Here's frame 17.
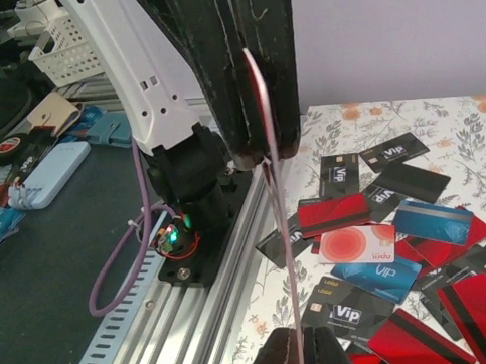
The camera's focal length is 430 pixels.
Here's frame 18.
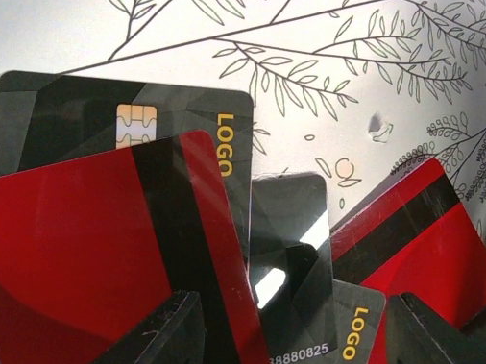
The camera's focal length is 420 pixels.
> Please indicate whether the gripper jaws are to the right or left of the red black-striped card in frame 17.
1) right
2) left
2)
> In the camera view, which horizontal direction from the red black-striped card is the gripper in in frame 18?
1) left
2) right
2)
